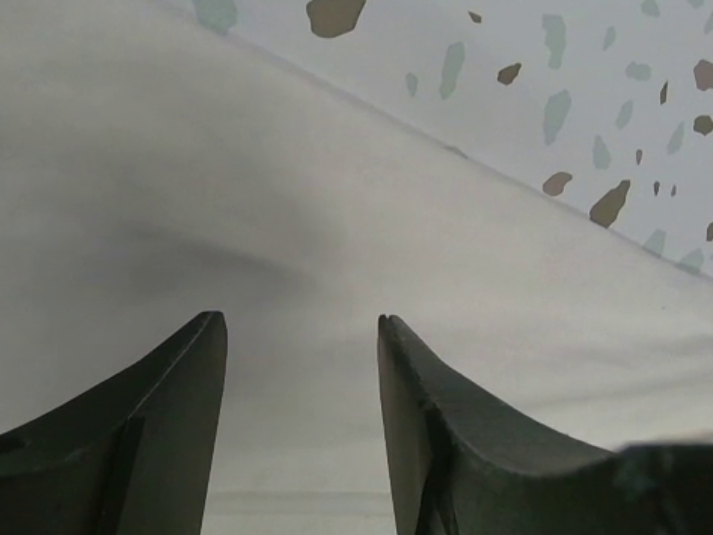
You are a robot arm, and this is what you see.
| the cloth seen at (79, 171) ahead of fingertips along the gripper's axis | 2.9 centimeters |
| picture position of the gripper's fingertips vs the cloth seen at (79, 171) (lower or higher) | lower |
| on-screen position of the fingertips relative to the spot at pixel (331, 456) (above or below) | above |
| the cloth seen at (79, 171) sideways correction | left: 5.6 centimeters |
